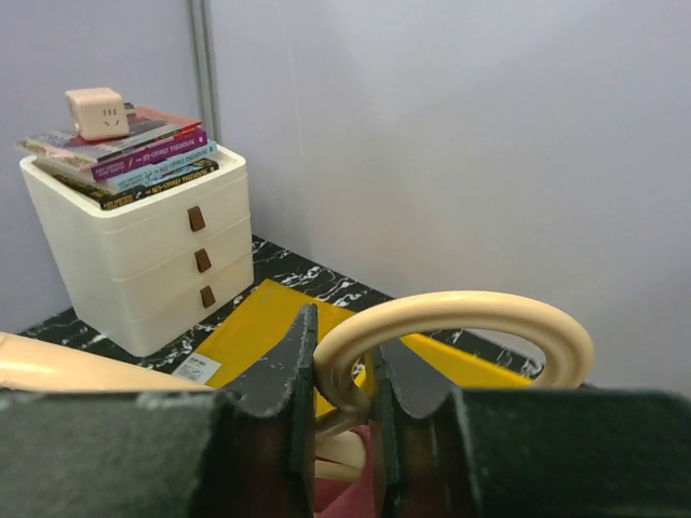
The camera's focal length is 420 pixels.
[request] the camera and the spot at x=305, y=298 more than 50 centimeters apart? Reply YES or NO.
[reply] YES
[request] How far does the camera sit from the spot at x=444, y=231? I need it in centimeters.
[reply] 71.3
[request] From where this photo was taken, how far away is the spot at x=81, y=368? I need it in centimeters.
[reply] 10.9
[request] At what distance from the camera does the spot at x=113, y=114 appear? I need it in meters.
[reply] 0.568
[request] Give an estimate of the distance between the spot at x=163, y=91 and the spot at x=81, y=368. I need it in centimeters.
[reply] 80.1
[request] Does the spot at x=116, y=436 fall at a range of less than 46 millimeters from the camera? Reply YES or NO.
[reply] YES
